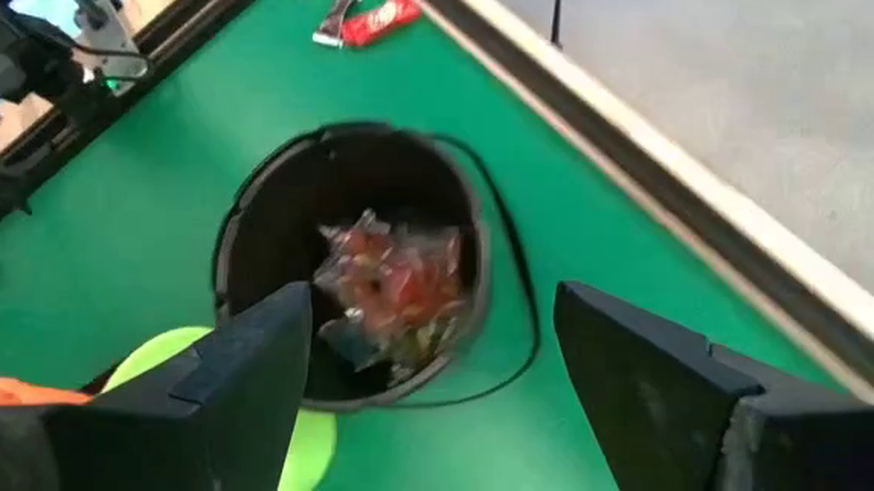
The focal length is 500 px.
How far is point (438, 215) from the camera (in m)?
0.398
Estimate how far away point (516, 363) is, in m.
0.369
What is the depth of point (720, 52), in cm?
127.3
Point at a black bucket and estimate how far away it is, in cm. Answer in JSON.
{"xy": [353, 168], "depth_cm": 36.0}
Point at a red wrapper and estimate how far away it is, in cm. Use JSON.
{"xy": [363, 28], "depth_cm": 50.3}
